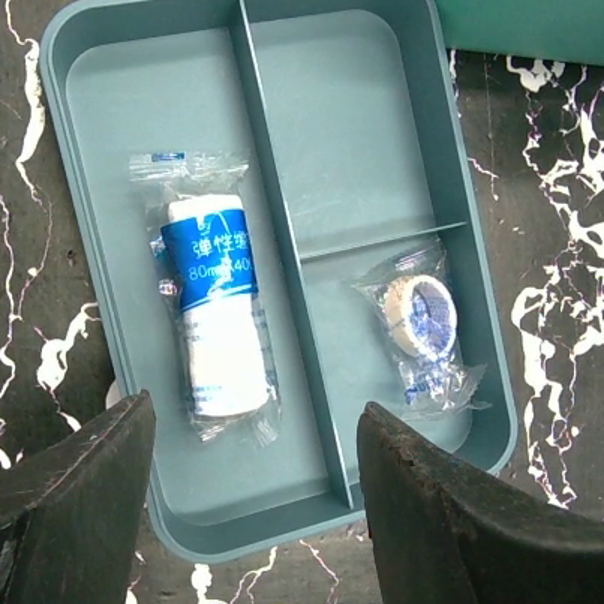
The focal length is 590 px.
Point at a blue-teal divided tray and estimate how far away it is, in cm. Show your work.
Location: (318, 74)
Edge pixels: (97, 294), (474, 201)
Apparent size = sqrt((474 - 97)^2 + (294 - 201)^2) = 388 px
Physical size ≈ 15.4 cm
Distance from the camera = focal length * physical size / apparent size = 590 * 15.4 / 388 = 23.4 cm
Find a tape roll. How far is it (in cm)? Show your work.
Location: (417, 304)
Edge pixels: (420, 275), (420, 357)
Apparent size = 357 - 275 = 82 px
Physical size ≈ 3.5 cm
Distance from the camera = focal length * physical size / apparent size = 590 * 3.5 / 82 = 25.2 cm
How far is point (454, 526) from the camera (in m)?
0.075
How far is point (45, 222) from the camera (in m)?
0.236
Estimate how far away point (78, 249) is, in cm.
23.8
